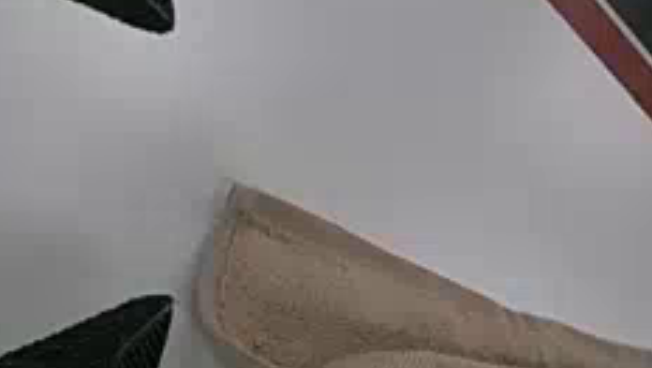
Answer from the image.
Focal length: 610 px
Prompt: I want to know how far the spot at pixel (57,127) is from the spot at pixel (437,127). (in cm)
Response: Approximately 20.7 cm.

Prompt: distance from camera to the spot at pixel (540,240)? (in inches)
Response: Depth: 14.6 in.

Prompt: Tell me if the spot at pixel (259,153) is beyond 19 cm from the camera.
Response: Yep

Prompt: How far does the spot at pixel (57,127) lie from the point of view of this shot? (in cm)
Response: It's 24.2 cm away.

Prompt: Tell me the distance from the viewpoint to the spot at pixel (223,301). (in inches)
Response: Roughly 9.7 in.

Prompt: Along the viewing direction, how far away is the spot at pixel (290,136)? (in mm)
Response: Roughly 300 mm from the viewpoint.

